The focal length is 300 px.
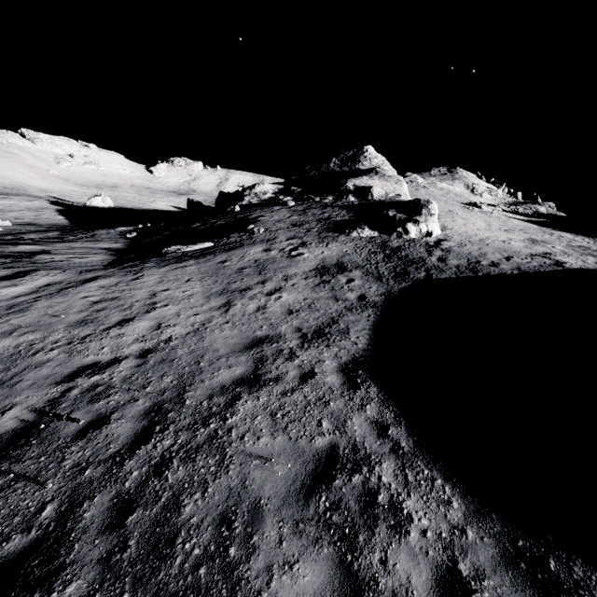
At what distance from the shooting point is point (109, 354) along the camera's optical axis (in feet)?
24.2

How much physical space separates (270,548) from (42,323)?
28.9 ft

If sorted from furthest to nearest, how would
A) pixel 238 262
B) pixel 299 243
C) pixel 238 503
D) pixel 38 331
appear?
pixel 299 243 → pixel 238 262 → pixel 38 331 → pixel 238 503

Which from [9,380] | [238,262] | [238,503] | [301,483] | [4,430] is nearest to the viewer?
[238,503]

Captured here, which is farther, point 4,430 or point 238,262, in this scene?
point 238,262

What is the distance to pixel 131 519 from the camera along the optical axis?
155 inches

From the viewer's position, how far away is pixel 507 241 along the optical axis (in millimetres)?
22000

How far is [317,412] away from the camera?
226 inches

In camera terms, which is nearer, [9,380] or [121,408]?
[121,408]

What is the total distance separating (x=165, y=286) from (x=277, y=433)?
8593 mm

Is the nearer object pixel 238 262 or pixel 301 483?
pixel 301 483

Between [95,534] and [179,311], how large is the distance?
6655 millimetres

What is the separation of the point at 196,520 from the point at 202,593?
792 millimetres

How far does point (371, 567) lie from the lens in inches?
136

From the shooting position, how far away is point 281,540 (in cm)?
366

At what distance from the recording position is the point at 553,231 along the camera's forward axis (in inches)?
1278

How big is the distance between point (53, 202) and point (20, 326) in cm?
6629

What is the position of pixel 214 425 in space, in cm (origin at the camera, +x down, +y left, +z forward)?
(228, 151, 534)

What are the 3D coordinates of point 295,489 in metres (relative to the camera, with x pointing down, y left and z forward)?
(2.73, 0.05, 4.28)

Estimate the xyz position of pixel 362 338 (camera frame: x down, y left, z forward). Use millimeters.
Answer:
(1154, -1860, 8688)

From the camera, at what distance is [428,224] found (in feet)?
69.7

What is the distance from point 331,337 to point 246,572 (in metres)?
5.83

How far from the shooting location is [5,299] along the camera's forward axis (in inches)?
394
